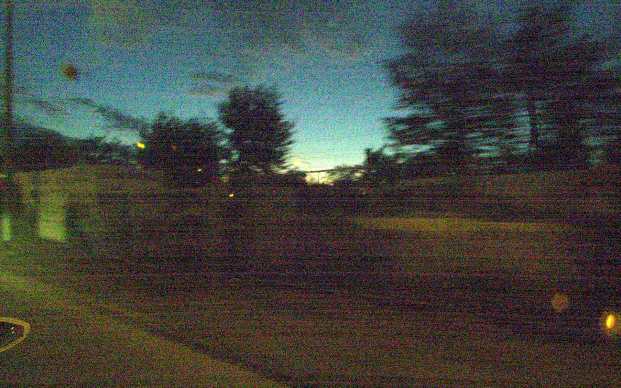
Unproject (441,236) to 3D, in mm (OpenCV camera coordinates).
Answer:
(1785, 482, 4356)

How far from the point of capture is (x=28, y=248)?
10.0 meters

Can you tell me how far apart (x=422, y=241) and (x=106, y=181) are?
35.1 feet

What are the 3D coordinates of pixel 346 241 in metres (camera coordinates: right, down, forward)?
(0.55, 0.61, 4.92)

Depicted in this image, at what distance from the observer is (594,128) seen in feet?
41.5

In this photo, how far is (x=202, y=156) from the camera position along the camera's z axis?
22.5 meters

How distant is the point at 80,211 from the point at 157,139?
1759 cm

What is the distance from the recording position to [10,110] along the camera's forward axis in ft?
40.3

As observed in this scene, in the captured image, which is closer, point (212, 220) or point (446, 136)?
point (212, 220)

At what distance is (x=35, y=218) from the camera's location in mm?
11712

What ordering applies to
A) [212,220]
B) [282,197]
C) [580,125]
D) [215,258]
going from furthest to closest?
[282,197], [580,125], [215,258], [212,220]

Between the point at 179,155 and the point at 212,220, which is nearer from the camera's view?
the point at 212,220

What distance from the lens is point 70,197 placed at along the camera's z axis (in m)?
10.3

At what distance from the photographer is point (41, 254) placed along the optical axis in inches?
363

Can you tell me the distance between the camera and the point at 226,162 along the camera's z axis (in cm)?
2395

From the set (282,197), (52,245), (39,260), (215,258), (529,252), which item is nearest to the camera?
(529,252)

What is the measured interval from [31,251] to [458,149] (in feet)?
54.3

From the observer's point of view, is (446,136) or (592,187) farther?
(446,136)

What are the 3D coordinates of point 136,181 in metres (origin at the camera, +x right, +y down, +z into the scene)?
(-6.45, -0.66, 11.71)

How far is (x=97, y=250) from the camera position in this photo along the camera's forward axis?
29.6 feet

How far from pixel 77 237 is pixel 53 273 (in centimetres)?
361

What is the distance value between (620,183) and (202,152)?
21278mm

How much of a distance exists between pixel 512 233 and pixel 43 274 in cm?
845
